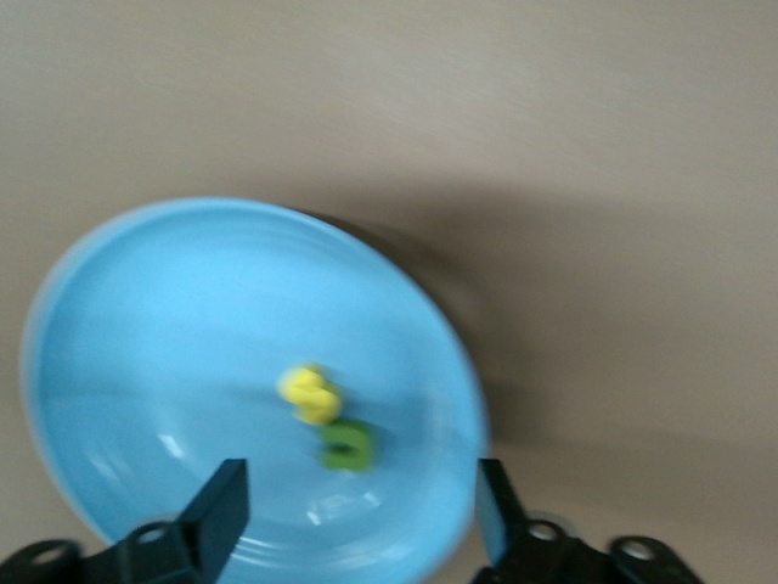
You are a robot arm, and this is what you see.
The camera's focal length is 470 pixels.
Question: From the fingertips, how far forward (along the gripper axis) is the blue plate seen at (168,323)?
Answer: about 4.4 cm

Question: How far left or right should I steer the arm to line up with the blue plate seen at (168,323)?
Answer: left 8.7 cm

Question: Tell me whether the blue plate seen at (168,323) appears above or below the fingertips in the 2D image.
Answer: above

